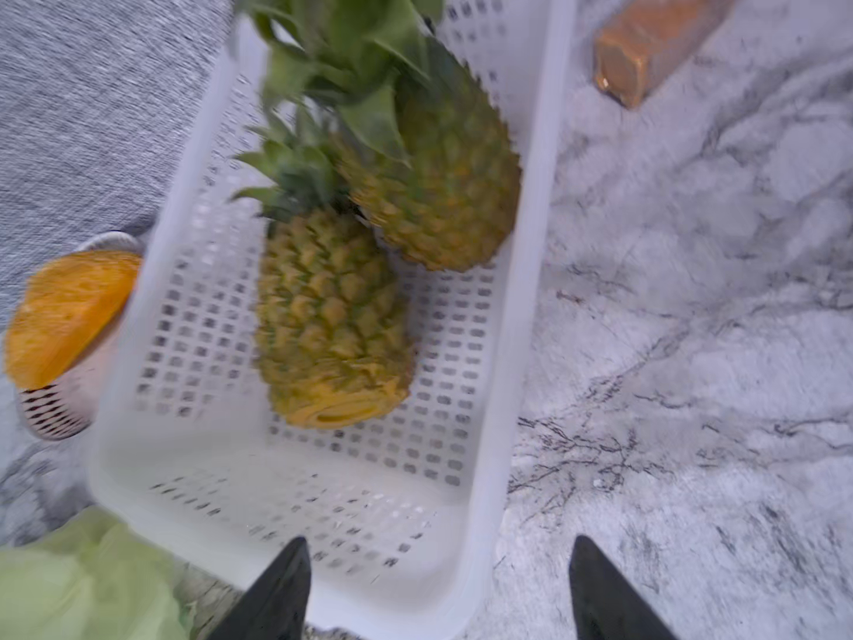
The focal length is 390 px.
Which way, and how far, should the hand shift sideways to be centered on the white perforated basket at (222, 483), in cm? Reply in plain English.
Just about 14.2 cm left.

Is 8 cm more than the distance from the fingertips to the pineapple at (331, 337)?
No.

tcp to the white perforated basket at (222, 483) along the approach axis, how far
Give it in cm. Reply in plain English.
Approximately 12.5 cm.

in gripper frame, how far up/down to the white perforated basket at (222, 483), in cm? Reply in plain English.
Move 10.3 cm down.

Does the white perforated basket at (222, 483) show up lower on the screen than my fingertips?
No.

